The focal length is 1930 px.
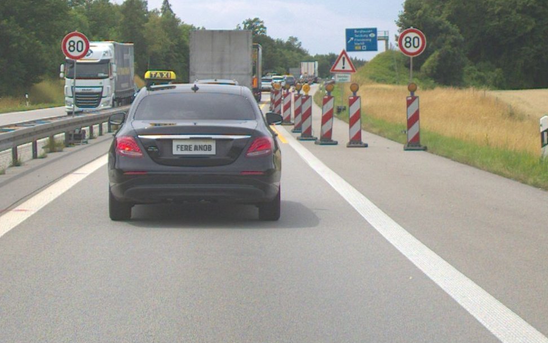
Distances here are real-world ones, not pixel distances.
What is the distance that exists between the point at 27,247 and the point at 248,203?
2.94 meters

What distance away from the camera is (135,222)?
65.3 feet

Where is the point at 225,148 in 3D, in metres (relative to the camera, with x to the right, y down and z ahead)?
(-0.48, -0.23, 19.04)

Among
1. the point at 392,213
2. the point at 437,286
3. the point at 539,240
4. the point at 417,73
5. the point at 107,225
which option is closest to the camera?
the point at 437,286

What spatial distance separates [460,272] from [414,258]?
131 cm

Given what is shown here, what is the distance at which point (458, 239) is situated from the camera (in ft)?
59.4

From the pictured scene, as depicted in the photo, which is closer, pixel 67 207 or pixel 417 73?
pixel 67 207

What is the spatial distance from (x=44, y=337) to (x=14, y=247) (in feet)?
19.2

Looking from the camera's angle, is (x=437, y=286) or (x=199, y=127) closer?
(x=437, y=286)

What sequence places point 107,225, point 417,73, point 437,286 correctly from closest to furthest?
point 437,286, point 107,225, point 417,73

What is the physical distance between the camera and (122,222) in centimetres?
1991

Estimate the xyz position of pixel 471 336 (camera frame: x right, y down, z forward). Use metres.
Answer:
(1.16, 0.96, 11.44)

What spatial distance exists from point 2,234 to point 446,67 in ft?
113

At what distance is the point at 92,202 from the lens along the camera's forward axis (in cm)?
2317

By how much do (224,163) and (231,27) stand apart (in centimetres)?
5926

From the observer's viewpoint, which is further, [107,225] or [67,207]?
[67,207]

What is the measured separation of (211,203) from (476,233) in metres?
2.86

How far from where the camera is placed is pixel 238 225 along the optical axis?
64.0 feet

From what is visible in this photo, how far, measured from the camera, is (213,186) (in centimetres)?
1869

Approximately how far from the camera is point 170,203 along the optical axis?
19.1 metres

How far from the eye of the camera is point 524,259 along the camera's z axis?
52.9ft

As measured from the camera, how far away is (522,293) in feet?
44.7

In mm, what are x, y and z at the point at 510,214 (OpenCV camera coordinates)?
(2593, 461, 21313)
